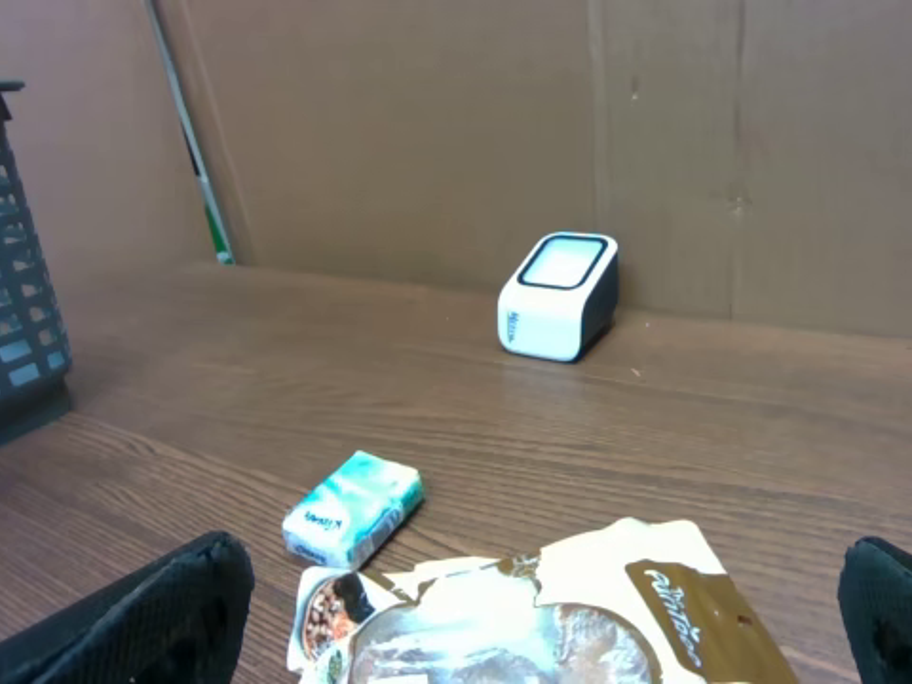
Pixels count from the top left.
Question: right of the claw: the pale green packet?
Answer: no

